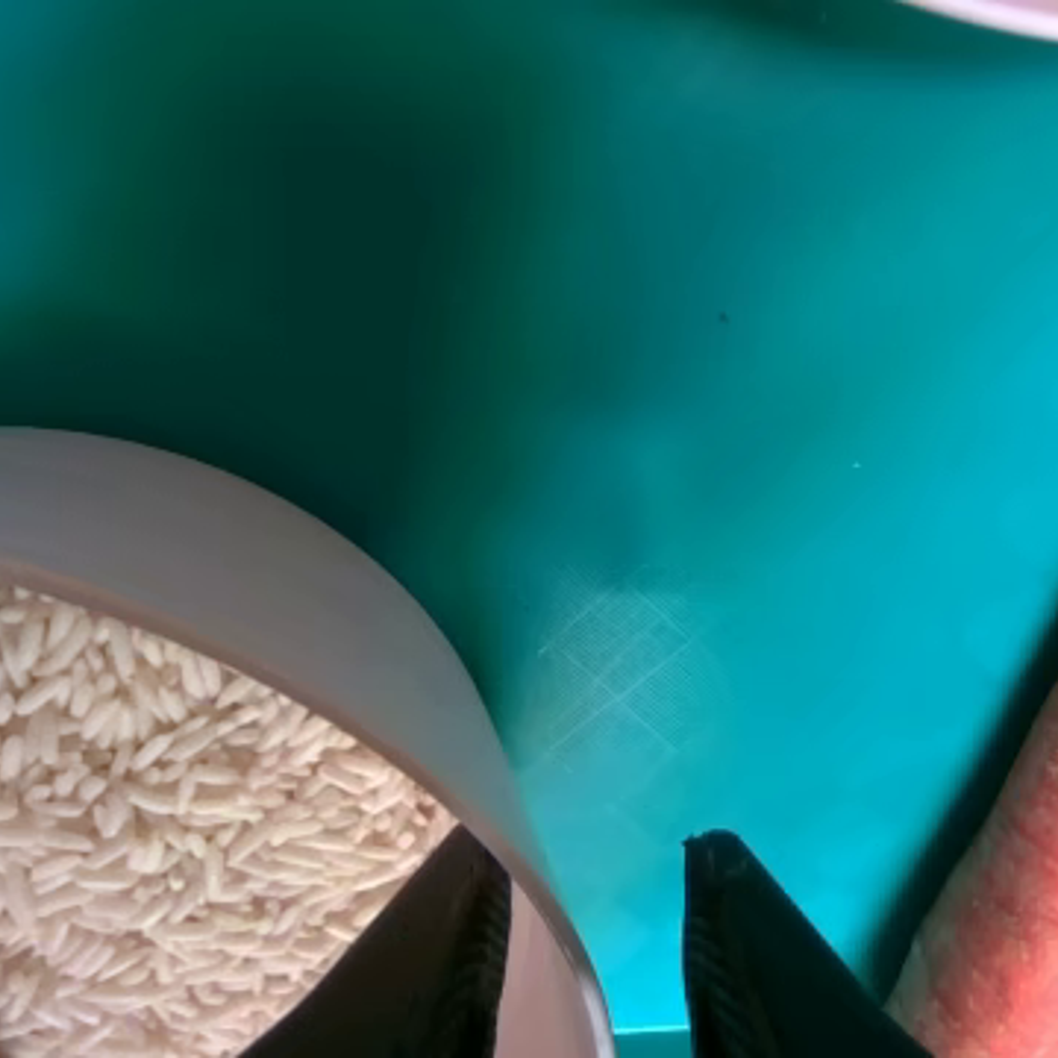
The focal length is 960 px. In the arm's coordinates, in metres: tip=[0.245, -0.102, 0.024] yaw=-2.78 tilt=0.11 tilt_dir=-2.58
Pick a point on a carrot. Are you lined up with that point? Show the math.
Carrot: at (1044, 927)
Spot straight below the gripper: (567, 689)
Gap right in the picture: about 0.060 m
Gap up in the picture: about -0.026 m
Picture right, in the arm's axes = (cos(yaw), sin(yaw)) = (cos(-2.78), sin(-2.78)) = (-0.935, -0.354)
Picture up, in the arm's axes = (-sin(yaw), cos(yaw)) = (0.354, -0.935)
Move = gap right * picture right + gap up * picture up = 0.060 * (-0.935, -0.354) + (-0.026) * (0.354, -0.935) = (-0.065, 0.003) m
Target = tip + move = (0.245, -0.102) + (-0.065, 0.003) = (0.180, -0.099) m
Distance to move = sqrt((-0.065)^2 + 0.003^2) = 0.065 m
Lined up (within 0.02 m)? 0.065 >= 0.02, so no
